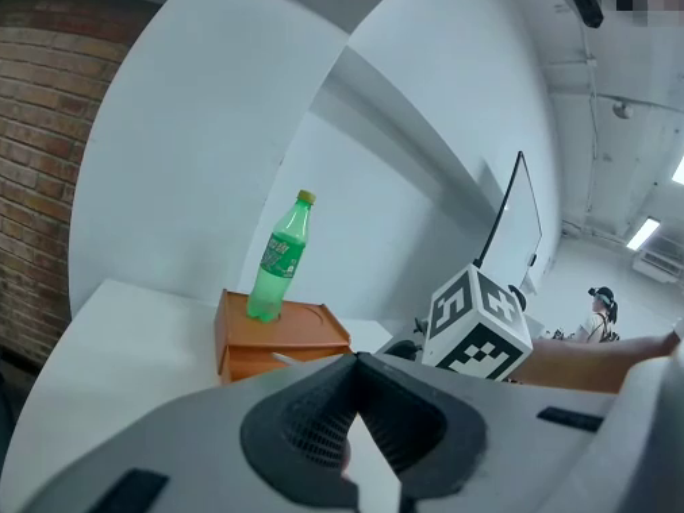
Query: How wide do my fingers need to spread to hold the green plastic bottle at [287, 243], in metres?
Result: 0.057 metres
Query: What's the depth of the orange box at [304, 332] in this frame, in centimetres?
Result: 37.1 centimetres
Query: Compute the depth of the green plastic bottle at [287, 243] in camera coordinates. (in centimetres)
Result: 30.9 centimetres
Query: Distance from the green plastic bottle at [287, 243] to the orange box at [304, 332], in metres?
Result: 0.177 metres
